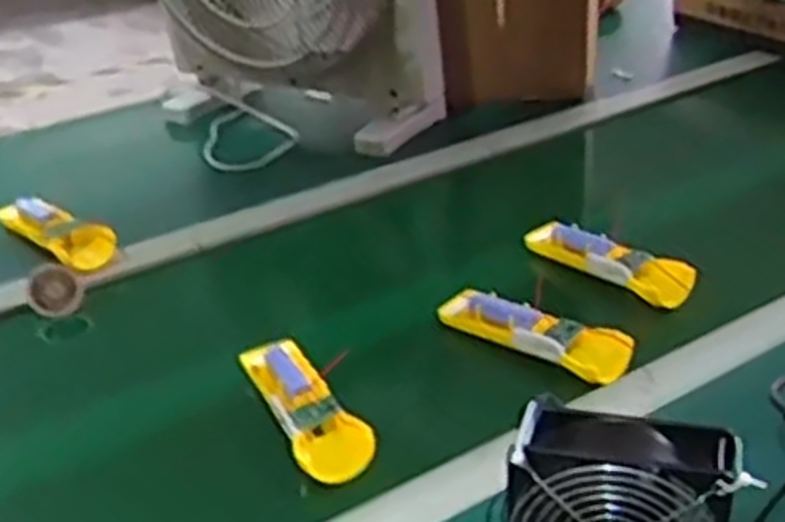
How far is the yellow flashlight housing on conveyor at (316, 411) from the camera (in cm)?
75.1
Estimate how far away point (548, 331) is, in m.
0.804
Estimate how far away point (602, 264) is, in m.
0.897
